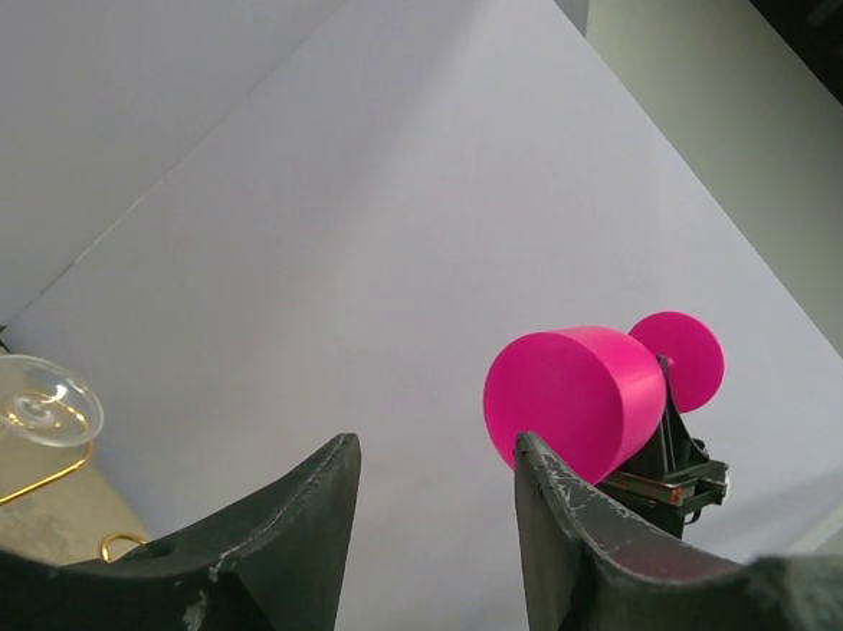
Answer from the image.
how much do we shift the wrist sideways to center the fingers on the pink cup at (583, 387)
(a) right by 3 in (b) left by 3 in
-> a
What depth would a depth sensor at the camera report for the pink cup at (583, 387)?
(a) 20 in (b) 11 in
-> b
